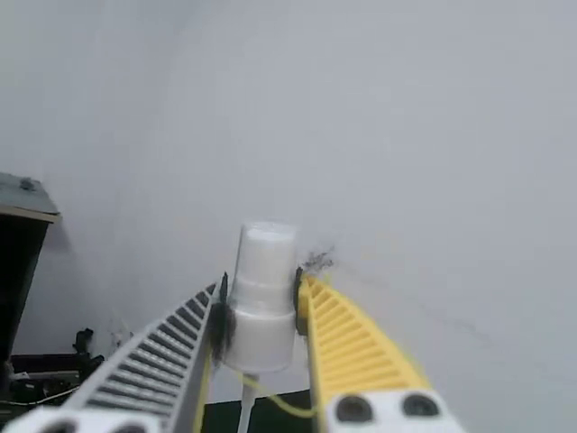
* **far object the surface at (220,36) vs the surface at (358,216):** The surface at (220,36).
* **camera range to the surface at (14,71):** 138.3 cm.
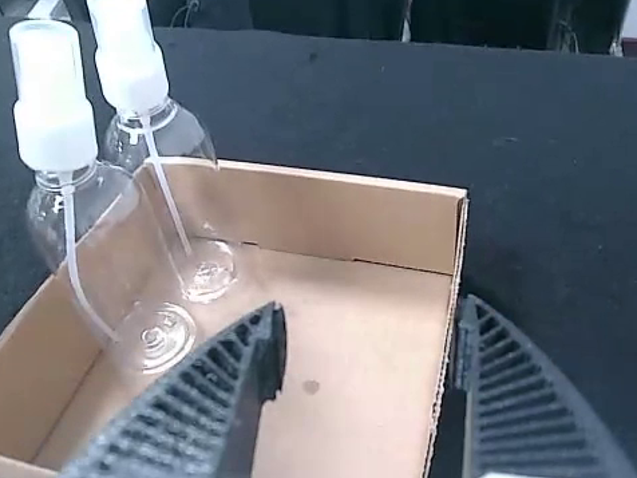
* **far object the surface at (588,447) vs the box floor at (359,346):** The box floor at (359,346).
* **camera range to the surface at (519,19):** 163.7 cm.
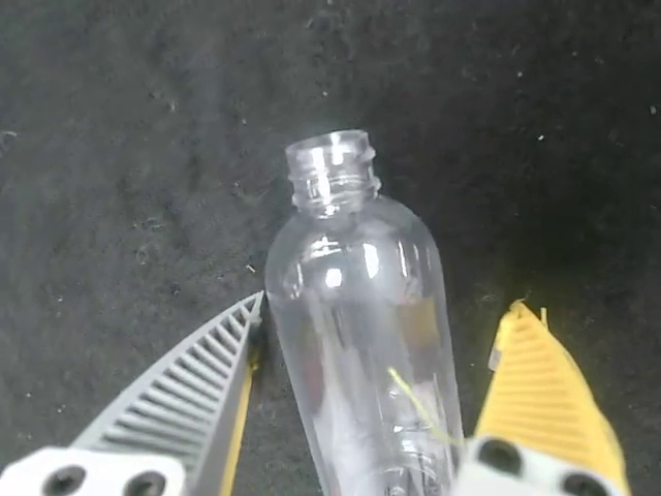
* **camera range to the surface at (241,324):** 11.7 cm.
